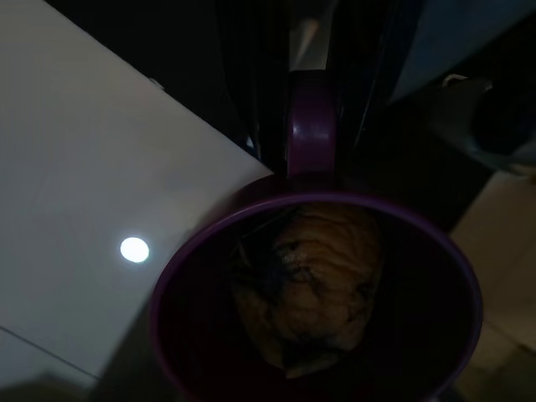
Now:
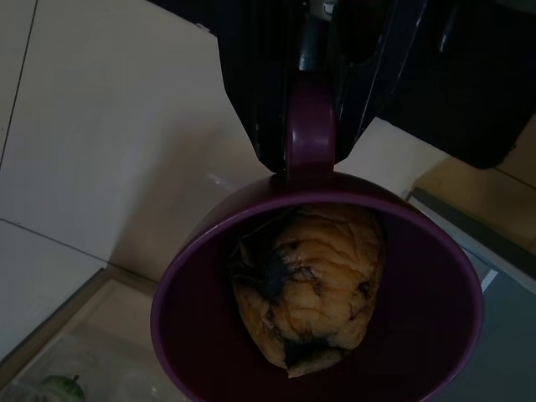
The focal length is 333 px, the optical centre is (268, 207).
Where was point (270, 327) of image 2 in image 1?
moved
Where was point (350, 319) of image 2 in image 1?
moved
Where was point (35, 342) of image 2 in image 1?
out of view
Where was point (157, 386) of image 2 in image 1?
out of view
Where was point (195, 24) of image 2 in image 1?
[149, 79]
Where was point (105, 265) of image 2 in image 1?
out of view
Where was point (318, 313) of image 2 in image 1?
moved
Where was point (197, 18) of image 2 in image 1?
[153, 73]
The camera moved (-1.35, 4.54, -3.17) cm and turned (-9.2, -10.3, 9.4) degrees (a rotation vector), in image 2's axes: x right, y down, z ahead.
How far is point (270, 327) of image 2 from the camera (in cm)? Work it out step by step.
Same point in image 1: it moved, so can't triangulate
Depth ≈ 12.2 cm
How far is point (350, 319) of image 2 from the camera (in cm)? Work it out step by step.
Same point in image 1: it moved, so can't triangulate
Depth ≈ 11.4 cm
